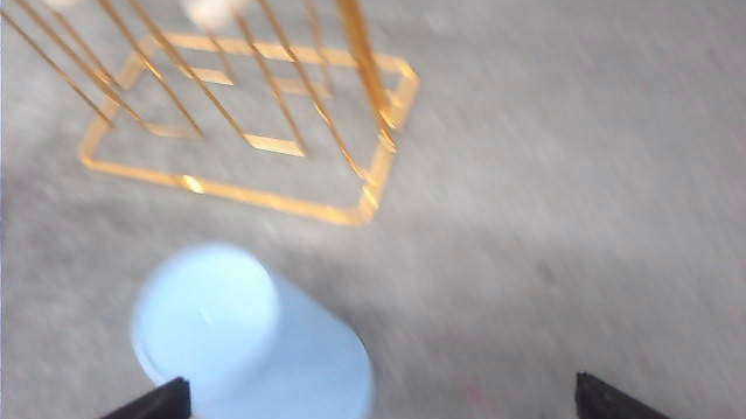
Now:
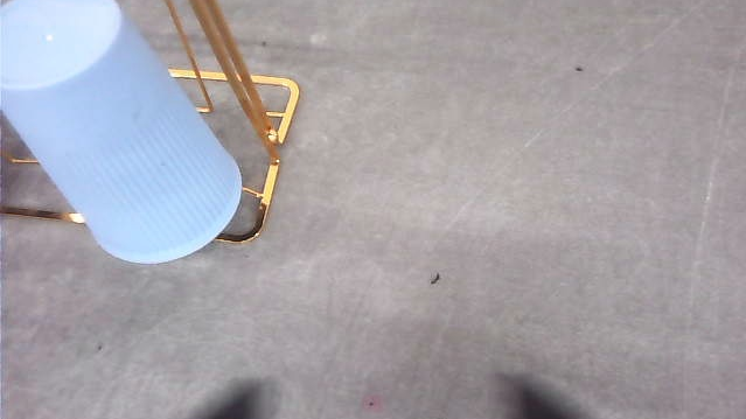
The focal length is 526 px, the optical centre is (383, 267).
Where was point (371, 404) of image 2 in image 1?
[474, 396]
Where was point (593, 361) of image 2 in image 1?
[717, 379]
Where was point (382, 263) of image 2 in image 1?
[493, 255]
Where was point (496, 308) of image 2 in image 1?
[612, 313]
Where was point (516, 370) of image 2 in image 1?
[630, 380]
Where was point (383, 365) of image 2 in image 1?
[488, 359]
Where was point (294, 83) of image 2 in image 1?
[415, 69]
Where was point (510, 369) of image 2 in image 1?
[624, 378]
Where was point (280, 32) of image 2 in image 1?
[404, 17]
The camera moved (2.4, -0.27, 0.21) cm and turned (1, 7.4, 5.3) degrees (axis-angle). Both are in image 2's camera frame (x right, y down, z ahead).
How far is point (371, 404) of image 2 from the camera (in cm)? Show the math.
Same point in image 1: (474, 396)
Lens distortion: small
Without the rotation = (474, 396) rotated by (-1, -7.4, -5.3) degrees = (417, 398)
Disparity in x = 417 - 371 = 46 px
Pixels from centre = 417 - 383 = 34 px
Depth = (focal length · move right - pixels from centre · move ahead) / disparity = (526 · 2.4 - 34 · 0.21) / 46 = (1262.4 - 7.14) / 46 = 1255.26 / 46 = 27.3 cm
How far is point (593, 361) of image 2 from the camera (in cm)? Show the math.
Same point in image 1: (717, 379)
Lens distortion: small
Without the rotation = (717, 379) rotated by (-1, -7.4, -5.3) degrees = (638, 354)
Disparity in x = 638 - 593 = 45 px
Pixels from centre = 638 - 383 = 255 px
Depth = (focal length · move right - pixels from centre · move ahead) / disparity = (526 · 2.4 - 255 · 0.21) / 45 = (1262.4 - 53.55) / 45 = 1208.85 / 45 = 26.9 cm
